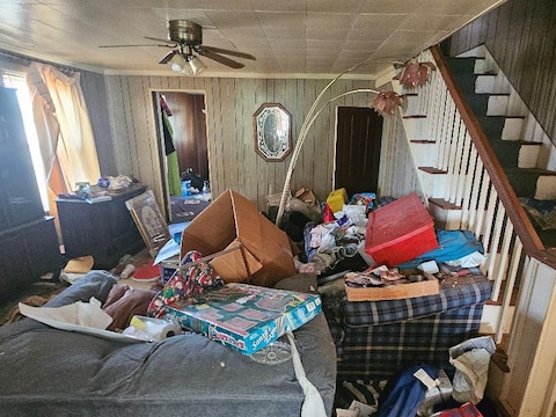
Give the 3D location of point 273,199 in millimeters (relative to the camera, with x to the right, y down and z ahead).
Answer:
(-33, -120, 4145)

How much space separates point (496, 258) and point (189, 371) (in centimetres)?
180

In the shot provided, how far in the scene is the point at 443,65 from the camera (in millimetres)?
2010

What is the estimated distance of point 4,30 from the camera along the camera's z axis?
7.86 ft

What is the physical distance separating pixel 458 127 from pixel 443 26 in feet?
2.08

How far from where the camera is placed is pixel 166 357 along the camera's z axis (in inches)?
40.2

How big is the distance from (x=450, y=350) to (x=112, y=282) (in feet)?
6.17

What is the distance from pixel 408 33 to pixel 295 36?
78 centimetres

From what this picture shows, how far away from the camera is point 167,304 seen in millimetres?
1333

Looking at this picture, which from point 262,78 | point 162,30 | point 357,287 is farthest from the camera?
point 262,78

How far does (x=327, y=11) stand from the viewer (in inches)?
64.6

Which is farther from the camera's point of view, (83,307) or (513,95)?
(513,95)

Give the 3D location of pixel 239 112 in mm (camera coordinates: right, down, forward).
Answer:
(-503, -1299, 4129)

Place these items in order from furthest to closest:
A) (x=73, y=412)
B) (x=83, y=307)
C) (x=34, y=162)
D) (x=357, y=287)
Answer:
(x=34, y=162) > (x=357, y=287) > (x=83, y=307) > (x=73, y=412)

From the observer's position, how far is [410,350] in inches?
66.4

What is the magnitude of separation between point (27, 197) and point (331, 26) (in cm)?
298

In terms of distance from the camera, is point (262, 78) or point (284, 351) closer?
point (284, 351)

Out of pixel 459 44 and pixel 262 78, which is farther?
pixel 262 78

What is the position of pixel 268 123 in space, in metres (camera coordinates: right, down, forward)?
(-0.11, -1.17, 4.14)

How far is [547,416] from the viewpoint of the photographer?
131 cm

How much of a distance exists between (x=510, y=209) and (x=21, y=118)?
374 centimetres

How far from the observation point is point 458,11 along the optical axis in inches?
60.8

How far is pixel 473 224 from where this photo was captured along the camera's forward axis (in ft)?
6.02
